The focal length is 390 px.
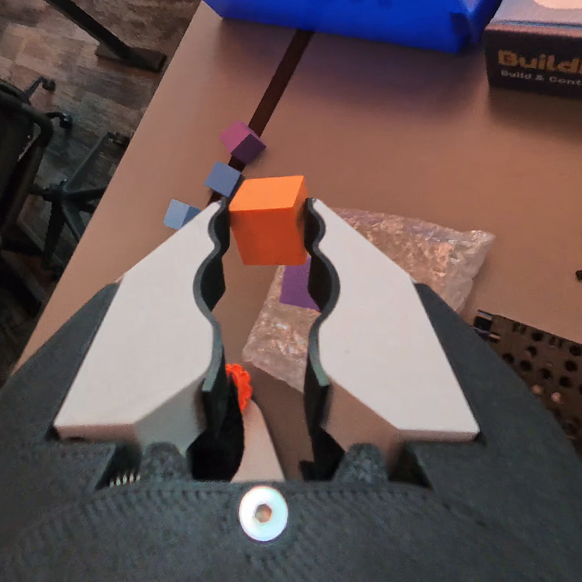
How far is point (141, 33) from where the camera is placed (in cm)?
165.6

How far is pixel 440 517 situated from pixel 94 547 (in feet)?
0.140

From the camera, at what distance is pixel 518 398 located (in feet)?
0.240

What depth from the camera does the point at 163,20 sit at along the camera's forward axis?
62.70 inches

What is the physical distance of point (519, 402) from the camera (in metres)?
0.073

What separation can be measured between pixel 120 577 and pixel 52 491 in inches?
0.70

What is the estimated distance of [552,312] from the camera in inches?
8.96

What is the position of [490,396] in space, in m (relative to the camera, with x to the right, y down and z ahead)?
(0.034, 0.017, 0.073)

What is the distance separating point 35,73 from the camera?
2.114 meters

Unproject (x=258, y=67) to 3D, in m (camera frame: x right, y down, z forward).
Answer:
(-0.033, -0.221, 0.349)

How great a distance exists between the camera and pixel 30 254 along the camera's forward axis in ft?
5.623

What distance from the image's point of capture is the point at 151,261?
0.099 metres

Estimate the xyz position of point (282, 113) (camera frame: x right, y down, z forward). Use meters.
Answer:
(-0.009, -0.162, 0.329)

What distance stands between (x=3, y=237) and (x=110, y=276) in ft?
3.304

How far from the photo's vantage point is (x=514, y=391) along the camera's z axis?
0.244ft
